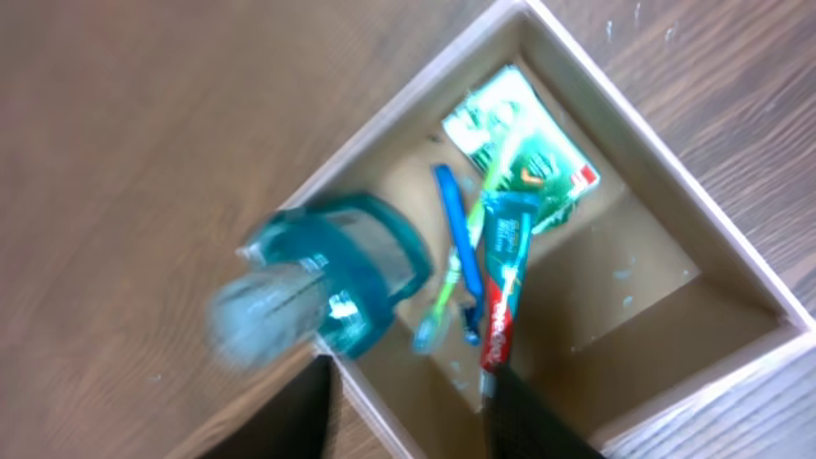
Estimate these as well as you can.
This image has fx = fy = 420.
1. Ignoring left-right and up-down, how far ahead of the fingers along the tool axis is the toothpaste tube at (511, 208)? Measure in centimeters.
Roughly 16cm ahead of the tips.
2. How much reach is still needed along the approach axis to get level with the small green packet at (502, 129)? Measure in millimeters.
Approximately 176mm.
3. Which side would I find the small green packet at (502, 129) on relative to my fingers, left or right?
Pretty sure it's right.
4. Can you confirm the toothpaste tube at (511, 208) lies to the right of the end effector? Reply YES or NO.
YES
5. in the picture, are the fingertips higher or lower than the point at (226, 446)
The fingertips are higher in the picture.
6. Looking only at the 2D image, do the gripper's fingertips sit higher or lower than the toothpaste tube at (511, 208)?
In the 2D image, the gripper's fingertips appear lower than the toothpaste tube at (511, 208).
